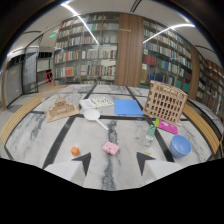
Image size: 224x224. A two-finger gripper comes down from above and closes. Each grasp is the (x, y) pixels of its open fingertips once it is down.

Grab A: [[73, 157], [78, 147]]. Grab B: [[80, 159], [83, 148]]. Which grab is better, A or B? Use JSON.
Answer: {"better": "A", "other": "misses"}

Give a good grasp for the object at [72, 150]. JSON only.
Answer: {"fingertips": [[69, 154], [81, 150]]}

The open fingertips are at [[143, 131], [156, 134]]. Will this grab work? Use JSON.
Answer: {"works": true}

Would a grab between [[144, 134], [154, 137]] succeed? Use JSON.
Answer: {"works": true}

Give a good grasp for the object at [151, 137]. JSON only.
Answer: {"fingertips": [[144, 134], [154, 137]]}

